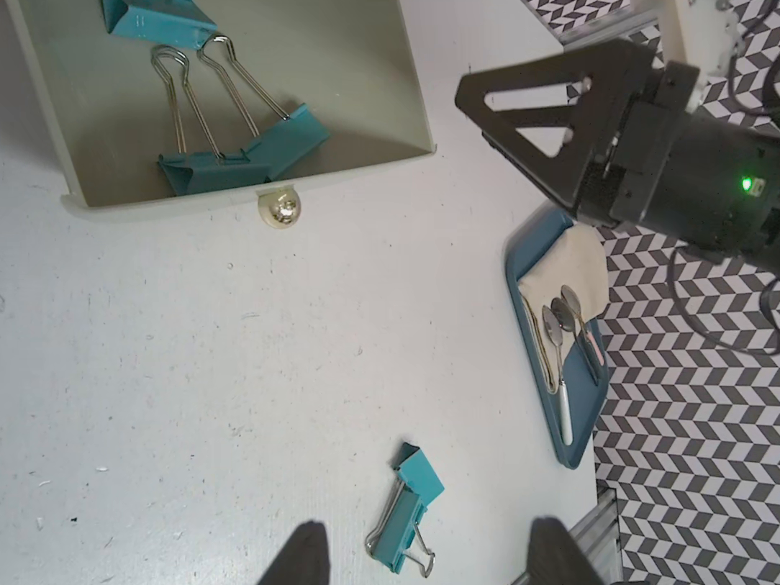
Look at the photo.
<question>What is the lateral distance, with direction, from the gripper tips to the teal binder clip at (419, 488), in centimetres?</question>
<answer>right by 1.2 cm</answer>
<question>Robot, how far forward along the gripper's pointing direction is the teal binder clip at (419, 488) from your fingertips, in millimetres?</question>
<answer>219 mm</answer>
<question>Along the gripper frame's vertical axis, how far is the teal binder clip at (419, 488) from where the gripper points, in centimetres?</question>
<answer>down by 25.7 cm</answer>
